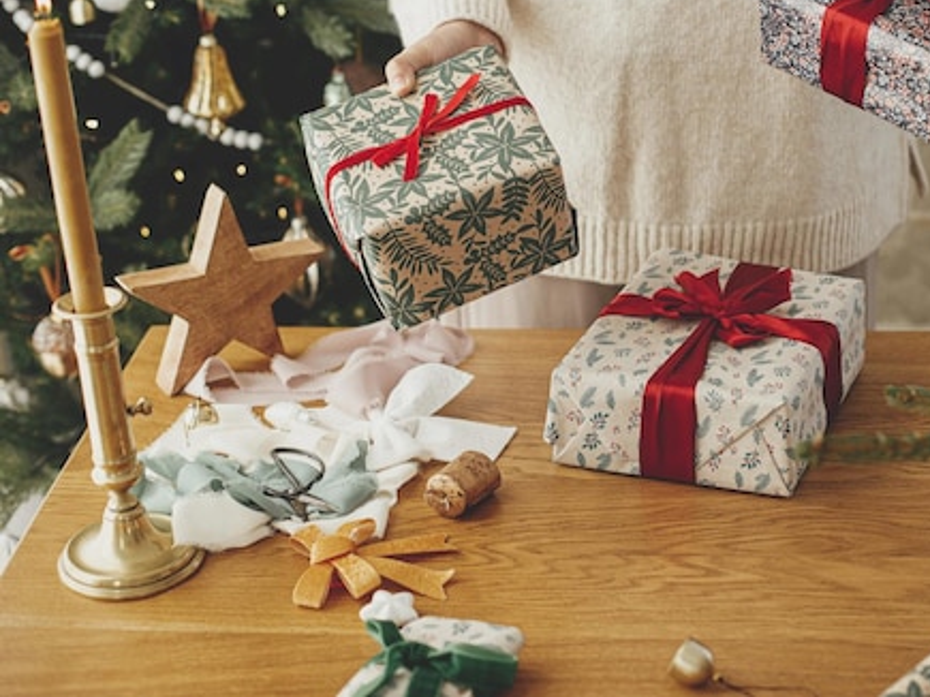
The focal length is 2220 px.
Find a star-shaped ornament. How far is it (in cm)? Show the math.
Position in the image: (219, 291)
Edge pixels: (157, 381), (285, 240)
Apparent size = √((285 - 157)² + (381 - 240)²) = 190 px
Real size ≈ 13.3 cm
Distance from the camera = focal length × real size / apparent size = 2220 × 13.3 / 190 = 155.4 cm
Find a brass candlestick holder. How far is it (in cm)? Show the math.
Position in the image: (118, 471)
Edge pixels: (105, 289), (133, 597)
Apparent size = √((133 - 105)² + (597 - 289)²) = 309 px
Real size ≈ 18.5 cm
Distance from the camera = focal length × real size / apparent size = 2220 × 18.5 / 309 = 132.9 cm
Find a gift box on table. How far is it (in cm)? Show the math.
Position in the image: (706, 375)
Edge pixels: (544, 426), (864, 328)
Apparent size = √((864 - 544)² + (426 - 328)²) = 335 px
Real size ≈ 21.7 cm
Distance from the camera = focal length × real size / apparent size = 2220 × 21.7 / 335 = 143.8 cm
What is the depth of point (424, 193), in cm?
139.2
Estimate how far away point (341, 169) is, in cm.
141.1
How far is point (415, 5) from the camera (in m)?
1.626
